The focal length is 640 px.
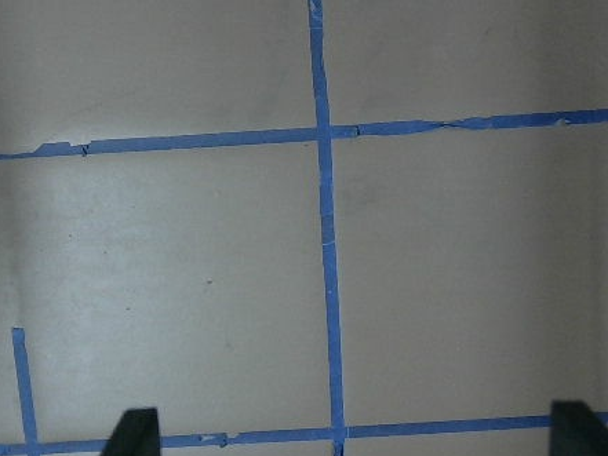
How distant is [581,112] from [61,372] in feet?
1.465

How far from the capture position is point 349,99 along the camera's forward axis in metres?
0.471

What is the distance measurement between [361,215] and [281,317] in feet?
0.332

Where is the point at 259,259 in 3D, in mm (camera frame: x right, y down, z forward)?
(-34, 24, 495)

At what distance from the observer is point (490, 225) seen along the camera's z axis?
48.9 centimetres

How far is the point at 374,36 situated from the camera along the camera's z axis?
1.515 ft

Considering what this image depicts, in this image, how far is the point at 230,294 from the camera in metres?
0.501

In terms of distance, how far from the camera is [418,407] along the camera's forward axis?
1.700 ft

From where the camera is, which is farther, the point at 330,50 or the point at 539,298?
the point at 539,298

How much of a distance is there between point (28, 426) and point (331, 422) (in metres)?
0.242

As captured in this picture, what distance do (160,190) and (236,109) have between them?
3.33 inches

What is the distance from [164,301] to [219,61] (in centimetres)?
18.9

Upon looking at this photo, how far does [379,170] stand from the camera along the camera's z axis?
48.1cm

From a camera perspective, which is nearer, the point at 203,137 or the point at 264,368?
the point at 203,137

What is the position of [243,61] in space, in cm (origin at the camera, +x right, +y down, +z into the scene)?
(-4.5, -12.3, 46.6)

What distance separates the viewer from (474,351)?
0.509 meters

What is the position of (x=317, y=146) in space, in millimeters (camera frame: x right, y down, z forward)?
(10, -61, 478)

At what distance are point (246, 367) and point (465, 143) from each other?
24.2cm

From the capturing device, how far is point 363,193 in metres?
0.485

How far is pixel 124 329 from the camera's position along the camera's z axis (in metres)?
0.506
